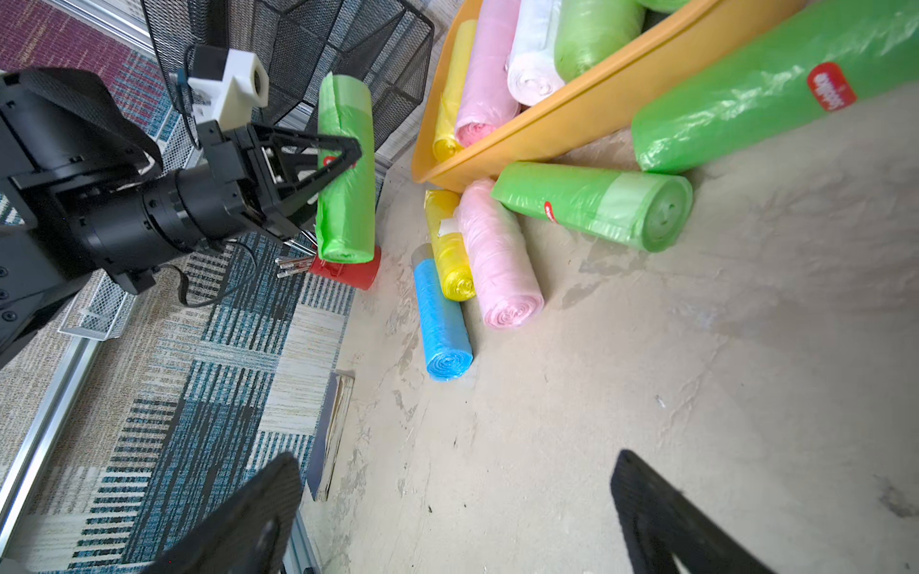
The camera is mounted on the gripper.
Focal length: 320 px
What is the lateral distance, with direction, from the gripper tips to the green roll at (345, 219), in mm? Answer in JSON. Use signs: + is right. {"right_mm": -91}
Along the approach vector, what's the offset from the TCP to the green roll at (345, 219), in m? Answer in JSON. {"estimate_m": 0.197}
